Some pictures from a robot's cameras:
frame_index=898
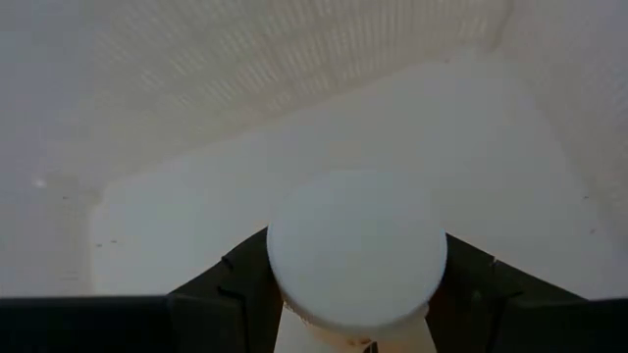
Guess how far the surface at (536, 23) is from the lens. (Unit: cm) About 14.0 cm
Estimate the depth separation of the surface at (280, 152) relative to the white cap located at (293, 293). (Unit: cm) About 11.0 cm
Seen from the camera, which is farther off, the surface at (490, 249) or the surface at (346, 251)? The surface at (490, 249)
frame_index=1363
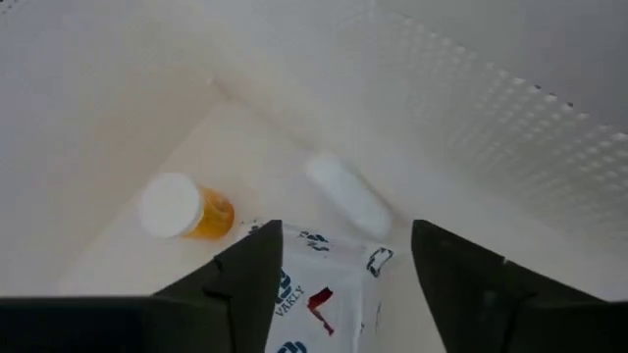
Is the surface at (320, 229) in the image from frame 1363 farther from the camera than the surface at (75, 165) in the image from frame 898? Yep
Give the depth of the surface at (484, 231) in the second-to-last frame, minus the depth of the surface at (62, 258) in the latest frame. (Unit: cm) -13.3 cm
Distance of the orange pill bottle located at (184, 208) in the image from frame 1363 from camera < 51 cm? Yep
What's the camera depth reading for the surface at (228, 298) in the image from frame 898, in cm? About 5.7 cm
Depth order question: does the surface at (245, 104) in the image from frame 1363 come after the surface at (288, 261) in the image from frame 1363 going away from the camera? Yep
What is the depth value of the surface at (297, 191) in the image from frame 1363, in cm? About 27.0 cm
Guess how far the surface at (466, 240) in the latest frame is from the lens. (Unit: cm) About 8.7 cm
